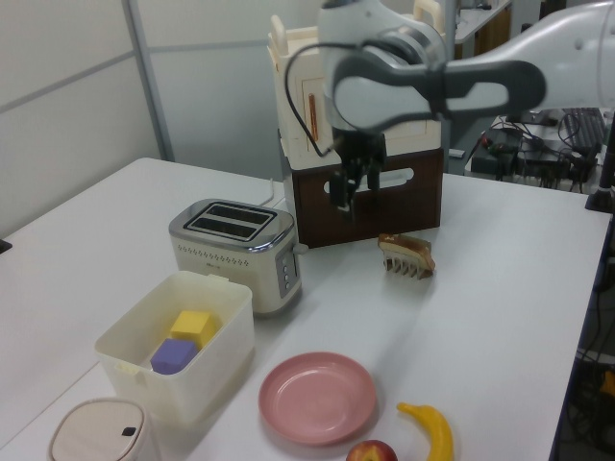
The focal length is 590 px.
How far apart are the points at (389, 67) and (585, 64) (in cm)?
21.1
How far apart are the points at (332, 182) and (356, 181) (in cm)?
4.4
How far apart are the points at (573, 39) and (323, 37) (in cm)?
32.8
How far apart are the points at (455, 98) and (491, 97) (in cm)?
3.9
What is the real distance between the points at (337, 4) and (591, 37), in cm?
32.5
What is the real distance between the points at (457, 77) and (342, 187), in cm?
30.6
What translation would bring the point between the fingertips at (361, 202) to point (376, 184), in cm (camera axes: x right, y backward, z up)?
2.7, -1.6, 3.1
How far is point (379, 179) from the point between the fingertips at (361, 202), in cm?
5.1
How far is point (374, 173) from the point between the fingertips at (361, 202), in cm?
5.5
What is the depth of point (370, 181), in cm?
103.0
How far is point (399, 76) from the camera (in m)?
0.681
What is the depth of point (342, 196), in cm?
92.1
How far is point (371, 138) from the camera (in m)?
0.895
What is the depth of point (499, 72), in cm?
62.2
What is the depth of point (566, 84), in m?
0.617
